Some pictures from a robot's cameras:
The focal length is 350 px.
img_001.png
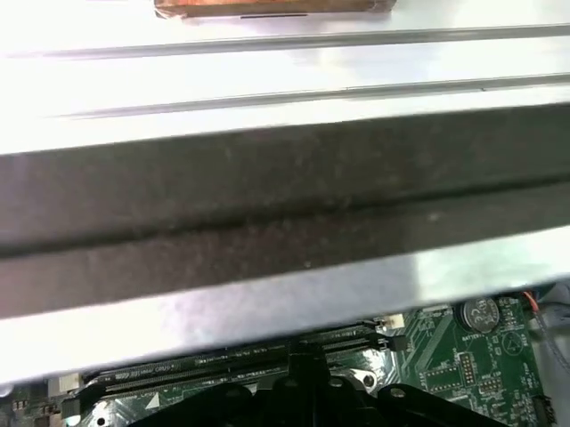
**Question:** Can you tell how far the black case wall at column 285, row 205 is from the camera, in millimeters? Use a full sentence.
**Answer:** Measured from the camera, the black case wall at column 285, row 205 is 32 mm away.

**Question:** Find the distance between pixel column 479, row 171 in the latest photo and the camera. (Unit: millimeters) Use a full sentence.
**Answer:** The range from the camera to pixel column 479, row 171 in the latest photo is 34 mm.

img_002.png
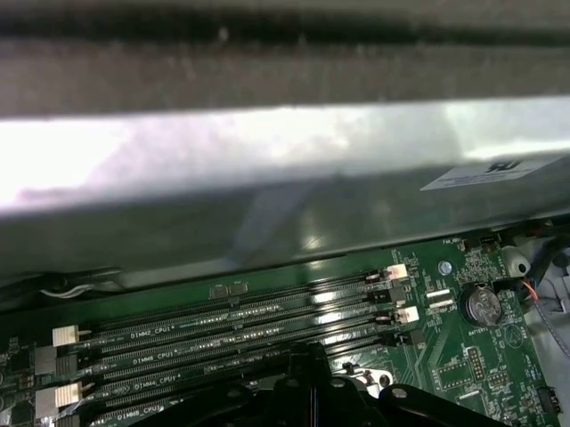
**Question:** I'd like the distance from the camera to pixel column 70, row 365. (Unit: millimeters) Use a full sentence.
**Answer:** Pixel column 70, row 365 is at a depth of 125 mm.

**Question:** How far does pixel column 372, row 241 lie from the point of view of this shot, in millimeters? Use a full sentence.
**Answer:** Along the camera's viewing axis, pixel column 372, row 241 is 176 mm out.

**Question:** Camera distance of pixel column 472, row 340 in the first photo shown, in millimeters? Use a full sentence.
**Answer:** From the lens, pixel column 472, row 340 in the first photo shown is about 187 mm away.

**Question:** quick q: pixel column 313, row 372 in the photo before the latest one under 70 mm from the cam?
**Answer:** no

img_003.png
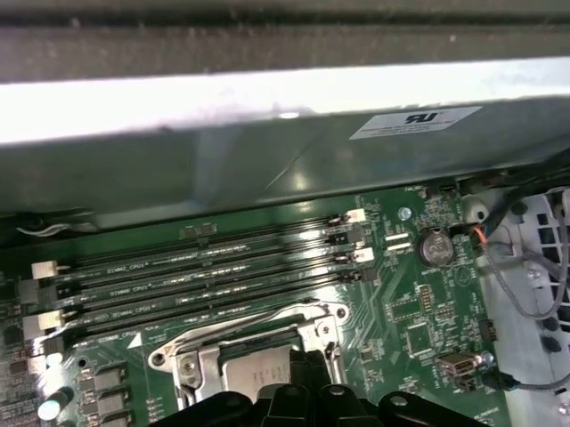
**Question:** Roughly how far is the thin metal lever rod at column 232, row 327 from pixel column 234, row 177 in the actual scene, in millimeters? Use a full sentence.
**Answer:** The vector from the thin metal lever rod at column 232, row 327 to pixel column 234, row 177 has a length of 85 mm.

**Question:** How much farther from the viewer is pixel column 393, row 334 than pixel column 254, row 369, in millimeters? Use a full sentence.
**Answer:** The camera's distance to pixel column 393, row 334 is greater than its distance to pixel column 254, row 369 by 30 mm.

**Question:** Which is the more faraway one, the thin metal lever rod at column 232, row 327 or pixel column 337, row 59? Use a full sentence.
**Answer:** When the thin metal lever rod at column 232, row 327 and pixel column 337, row 59 are compared by camera distance, the farther is the thin metal lever rod at column 232, row 327.

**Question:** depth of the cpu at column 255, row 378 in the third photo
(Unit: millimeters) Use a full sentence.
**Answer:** The cpu at column 255, row 378 in the third photo is at a depth of 167 mm.

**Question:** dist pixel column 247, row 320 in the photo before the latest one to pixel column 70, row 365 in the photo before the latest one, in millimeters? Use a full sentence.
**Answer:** The vector from pixel column 247, row 320 in the photo before the latest one to pixel column 70, row 365 in the photo before the latest one has a length of 70 mm.

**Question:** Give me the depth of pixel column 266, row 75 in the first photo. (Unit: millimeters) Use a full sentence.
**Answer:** The camera's distance to pixel column 266, row 75 in the first photo comes out to 222 mm.

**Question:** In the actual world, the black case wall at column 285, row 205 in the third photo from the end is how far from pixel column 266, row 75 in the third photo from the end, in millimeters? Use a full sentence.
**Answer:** Going straight from the black case wall at column 285, row 205 in the third photo from the end to pixel column 266, row 75 in the third photo from the end covers 210 mm.

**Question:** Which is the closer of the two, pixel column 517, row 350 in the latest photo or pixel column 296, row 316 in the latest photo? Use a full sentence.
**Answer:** Of pixel column 517, row 350 in the latest photo and pixel column 296, row 316 in the latest photo, the one in front from the camera's view is pixel column 296, row 316 in the latest photo.

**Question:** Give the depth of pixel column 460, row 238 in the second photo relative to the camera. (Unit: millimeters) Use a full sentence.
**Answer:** The distance from the camera to pixel column 460, row 238 in the second photo is 203 mm.

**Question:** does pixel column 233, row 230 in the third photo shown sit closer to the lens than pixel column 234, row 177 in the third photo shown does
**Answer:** no

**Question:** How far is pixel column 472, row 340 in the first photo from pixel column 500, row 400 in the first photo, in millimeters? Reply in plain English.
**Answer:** Straight-line distance, pixel column 472, row 340 in the first photo to pixel column 500, row 400 in the first photo: 34 mm.

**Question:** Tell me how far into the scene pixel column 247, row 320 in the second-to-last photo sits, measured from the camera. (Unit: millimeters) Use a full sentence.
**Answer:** The estimated depth of pixel column 247, row 320 in the second-to-last photo from the camera is 161 mm.

